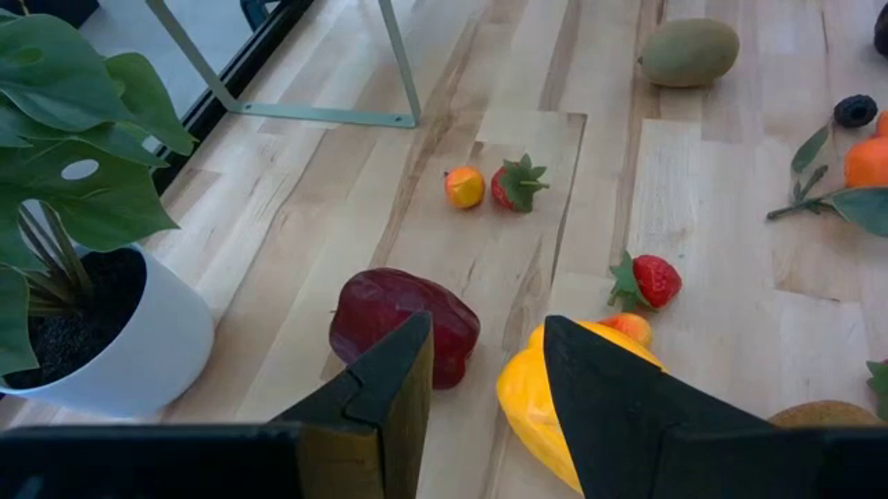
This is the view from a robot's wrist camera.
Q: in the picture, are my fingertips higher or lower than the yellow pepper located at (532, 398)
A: higher
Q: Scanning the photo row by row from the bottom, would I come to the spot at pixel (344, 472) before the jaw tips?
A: yes
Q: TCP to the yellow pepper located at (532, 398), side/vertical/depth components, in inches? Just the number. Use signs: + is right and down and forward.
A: [1.1, 2.9, 2.8]
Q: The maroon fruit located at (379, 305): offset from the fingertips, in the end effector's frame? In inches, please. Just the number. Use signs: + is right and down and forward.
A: [-1.9, 2.1, 4.7]
